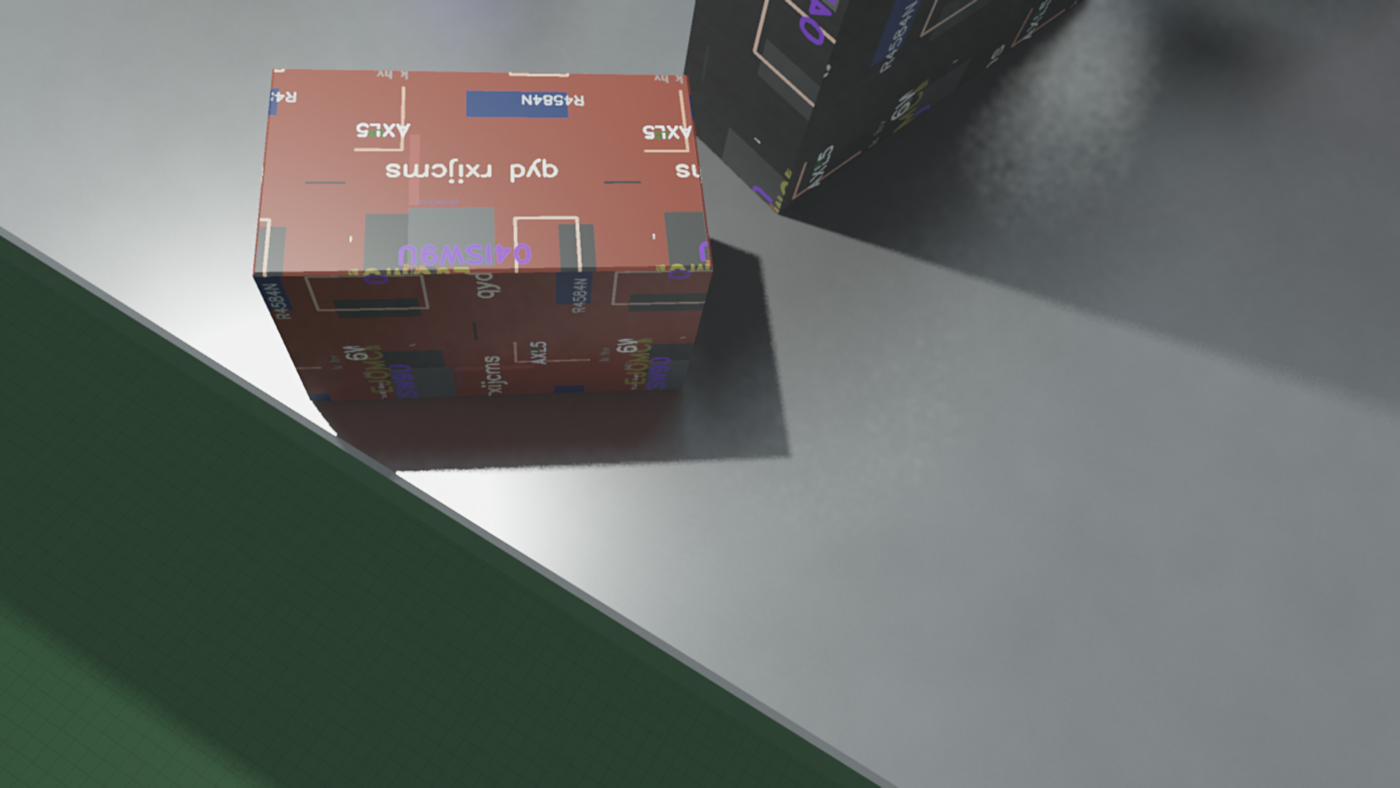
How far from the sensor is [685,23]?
0.407 m

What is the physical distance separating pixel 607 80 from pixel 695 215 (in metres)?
0.051

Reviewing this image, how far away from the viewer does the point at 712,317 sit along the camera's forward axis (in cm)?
34.9

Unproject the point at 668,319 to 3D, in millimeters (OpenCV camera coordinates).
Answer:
(-9, -21, 293)

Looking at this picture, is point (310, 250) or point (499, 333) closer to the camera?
point (310, 250)

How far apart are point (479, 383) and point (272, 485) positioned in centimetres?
101.2

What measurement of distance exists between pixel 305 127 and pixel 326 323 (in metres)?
0.052

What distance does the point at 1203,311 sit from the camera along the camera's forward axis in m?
0.378

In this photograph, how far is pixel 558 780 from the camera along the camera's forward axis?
3.674ft

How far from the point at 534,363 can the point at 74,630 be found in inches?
41.82

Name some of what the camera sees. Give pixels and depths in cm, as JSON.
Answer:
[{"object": "box", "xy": [481, 232], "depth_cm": 26.7}]

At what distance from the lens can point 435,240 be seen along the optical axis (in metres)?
0.264

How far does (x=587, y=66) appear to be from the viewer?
0.391 meters

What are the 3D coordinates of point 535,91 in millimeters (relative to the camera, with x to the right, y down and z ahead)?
(-46, -85, 290)

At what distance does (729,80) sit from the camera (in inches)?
13.67

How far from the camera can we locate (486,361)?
305 mm

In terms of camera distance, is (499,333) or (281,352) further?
(281,352)

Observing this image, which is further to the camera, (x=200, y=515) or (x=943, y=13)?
(x=200, y=515)
